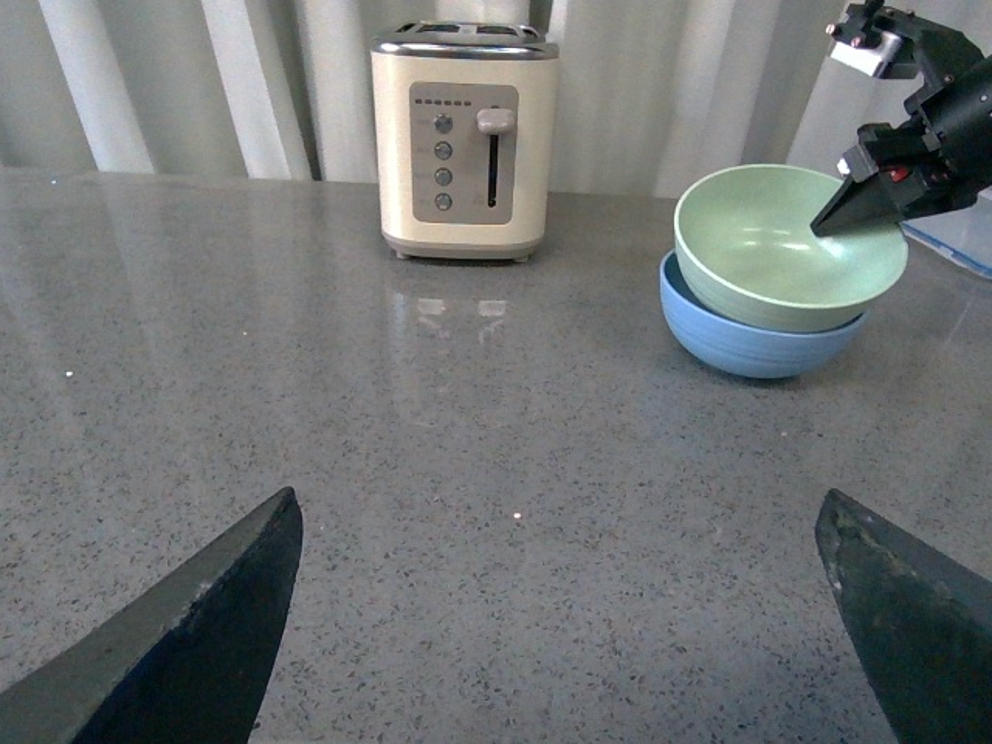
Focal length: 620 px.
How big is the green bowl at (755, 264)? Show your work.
Actual size ≈ 14.3 cm
Edge pixels: (676, 248), (907, 248)
Apparent size = 907 − 676 = 231 px
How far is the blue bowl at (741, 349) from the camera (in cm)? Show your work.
Actual size ≈ 11.1 cm
Edge pixels: (662, 299), (833, 355)
Apparent size = √((833 − 662)² + (355 − 299)²) = 180 px
Distance from the camera = focal length × actual size ÷ apparent size = 620 × 11.1 ÷ 180 = 38.2 cm
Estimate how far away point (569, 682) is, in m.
0.231
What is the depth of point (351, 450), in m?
0.340
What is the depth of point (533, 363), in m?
0.426
